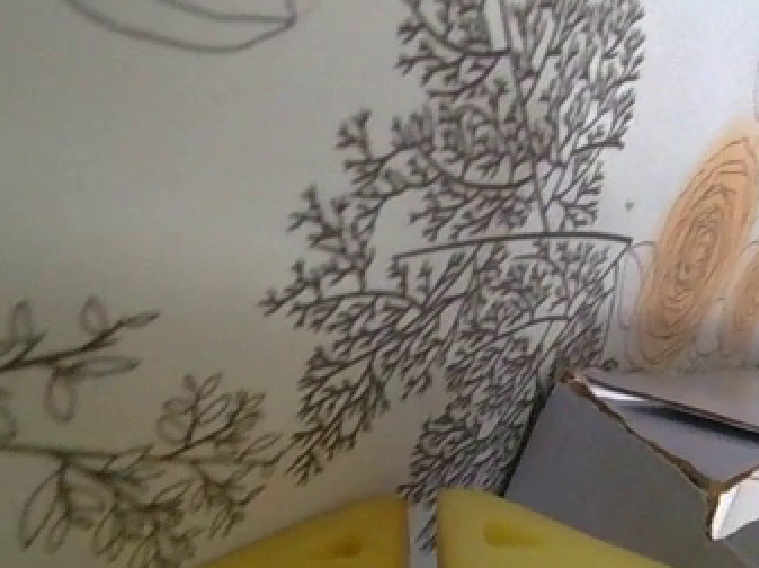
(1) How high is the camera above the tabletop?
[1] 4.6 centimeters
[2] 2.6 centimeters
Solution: 1
